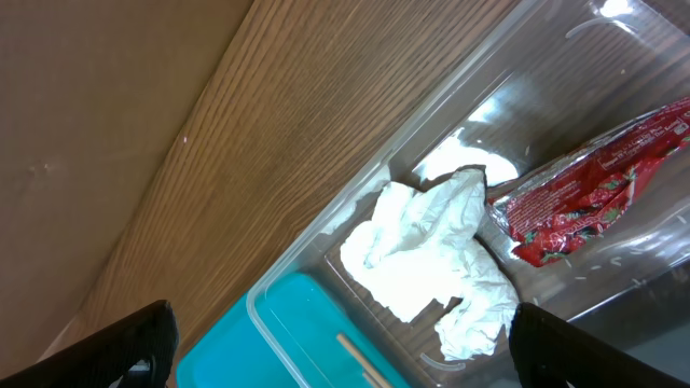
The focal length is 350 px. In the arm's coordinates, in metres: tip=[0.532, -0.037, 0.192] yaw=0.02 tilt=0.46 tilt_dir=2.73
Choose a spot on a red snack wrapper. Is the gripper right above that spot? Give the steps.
Red snack wrapper: pixel (571, 198)
Where the gripper would land: (443, 187)
Error right in the image ≈ 0.079 m
Error up in the image ≈ 0.002 m
Image right, in the arm's axes = (cos(yaw), sin(yaw)) = (cos(0.02), sin(0.02)) = (1.000, 0.020)
Image up, in the arm's axes = (-sin(yaw), cos(yaw)) = (-0.020, 1.000)
Move = error right · image right + error up · image up = 0.079 · (1.000, 0.020) + 0.002 · (-0.020, 1.000) = (0.079, 0.004) m
Goal = tip + move = (0.532, -0.037) + (0.079, 0.004) = (0.611, -0.033) m
Length of the move = √(0.079² + 0.004²) = 0.079 m
Lined up (within 0.02 m)? 0.079 ≥ 0.02, so no
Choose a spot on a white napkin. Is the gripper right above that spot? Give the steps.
White napkin: pixel (413, 257)
Where the gripper would land: (443, 187)
Error right in the image ≈ -0.015 m
Error up in the image ≈ -0.052 m
Image right, in the arm's axes = (cos(yaw), sin(yaw)) = (cos(0.02), sin(0.02)) = (1.000, 0.020)
Image up, in the arm's axes = (-sin(yaw), cos(yaw)) = (-0.020, 1.000)
Move = error right · image right + error up · image up = -0.015 · (1.000, 0.020) + (-0.052) · (-0.020, 1.000) = (-0.014, -0.052) m
Goal = tip + move = (0.532, -0.037) + (-0.014, -0.052) = (0.518, -0.089) m
Length of the move = √((-0.014)² + (-0.052)²) = 0.054 m
Lined up (within 0.02 m)? 0.054 ≥ 0.02, so no
